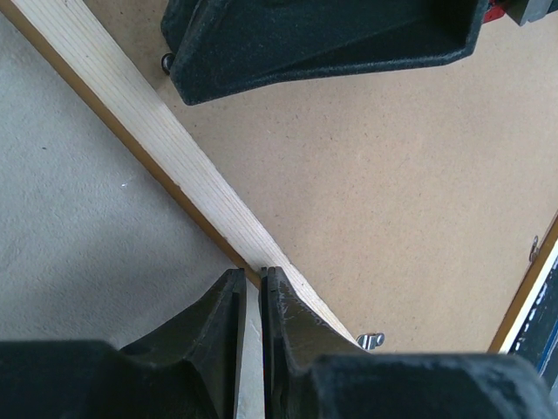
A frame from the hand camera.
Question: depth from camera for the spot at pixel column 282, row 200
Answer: About 16.0 centimetres from the camera.

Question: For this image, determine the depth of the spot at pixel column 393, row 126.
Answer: It's 19.5 centimetres away.

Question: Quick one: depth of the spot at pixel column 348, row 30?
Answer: About 9.8 centimetres from the camera.

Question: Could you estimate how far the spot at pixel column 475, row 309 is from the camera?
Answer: It's about 27.5 centimetres away.

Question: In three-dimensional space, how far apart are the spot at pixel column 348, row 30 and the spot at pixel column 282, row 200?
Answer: It comes to 7.7 centimetres.

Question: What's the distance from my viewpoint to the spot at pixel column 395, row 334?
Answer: About 22.1 centimetres from the camera.

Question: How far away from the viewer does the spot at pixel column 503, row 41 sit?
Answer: The camera is 25.0 centimetres from the spot at pixel column 503, row 41.

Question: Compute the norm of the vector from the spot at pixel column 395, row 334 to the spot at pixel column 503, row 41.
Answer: Somewhere around 20.4 centimetres.

